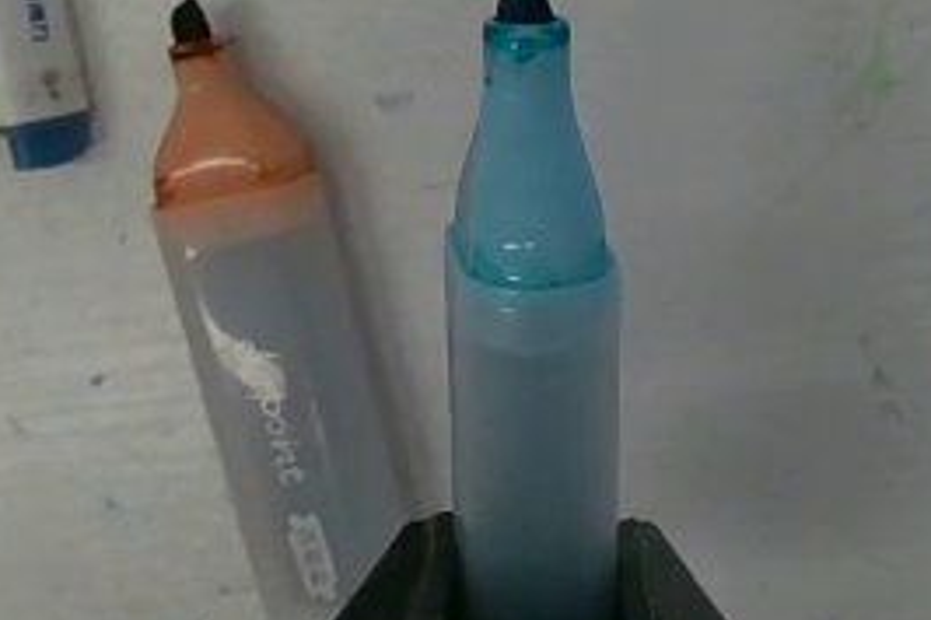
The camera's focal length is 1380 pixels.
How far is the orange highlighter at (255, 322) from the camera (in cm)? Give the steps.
Physical span ≈ 2.3 cm
Opposite edges: (190, 341), (352, 296)
Apparent span = √((352 - 190)² + (341 - 296)²) = 168 px
Depth = focal length · physical span / apparent span = 1380 · 2.3 / 168 = 18.9 cm
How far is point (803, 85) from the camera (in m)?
0.176
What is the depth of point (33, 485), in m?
0.209
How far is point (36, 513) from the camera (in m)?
0.211
